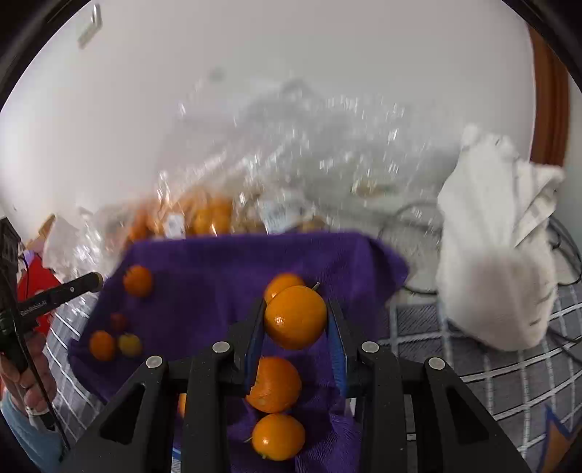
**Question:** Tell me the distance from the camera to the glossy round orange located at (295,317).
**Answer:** In this image, the depth of the glossy round orange located at (295,317) is roughly 4 inches.

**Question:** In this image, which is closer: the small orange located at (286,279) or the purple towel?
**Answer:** For the small orange located at (286,279) versus the purple towel, closer to the camera is the small orange.

